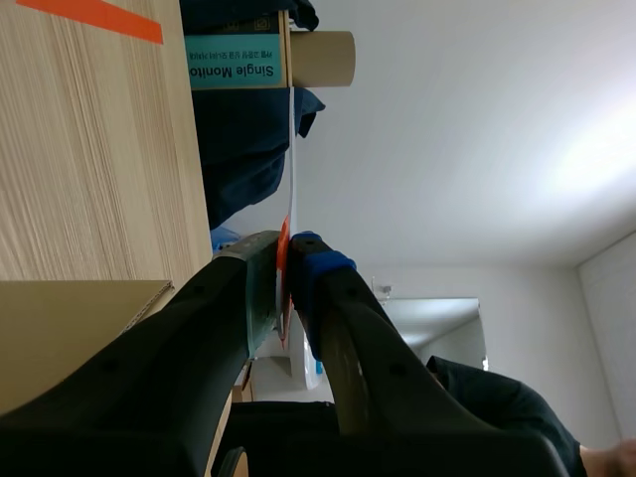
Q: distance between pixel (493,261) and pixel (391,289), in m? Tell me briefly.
The real-world distance between pixel (493,261) and pixel (391,289) is approximately 0.64 m.
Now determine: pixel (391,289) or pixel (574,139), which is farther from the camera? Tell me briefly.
As for pixel (391,289) and pixel (574,139), the farther away is pixel (391,289).
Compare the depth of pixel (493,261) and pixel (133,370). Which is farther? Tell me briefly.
Looking at pixel (493,261) and pixel (133,370), the one further back is pixel (493,261).
